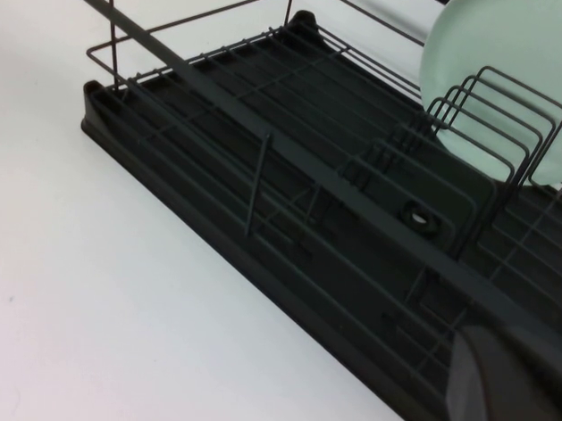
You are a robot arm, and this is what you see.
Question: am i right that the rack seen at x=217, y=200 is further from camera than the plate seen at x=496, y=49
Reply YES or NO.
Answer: NO

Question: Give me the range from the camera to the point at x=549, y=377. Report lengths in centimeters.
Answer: 9.2

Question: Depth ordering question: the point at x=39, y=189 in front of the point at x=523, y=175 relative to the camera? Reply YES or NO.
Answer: YES

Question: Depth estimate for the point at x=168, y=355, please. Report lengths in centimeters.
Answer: 33.8

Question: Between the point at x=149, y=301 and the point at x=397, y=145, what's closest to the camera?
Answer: point at x=149, y=301

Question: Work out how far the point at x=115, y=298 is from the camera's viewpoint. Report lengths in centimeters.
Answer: 35.6

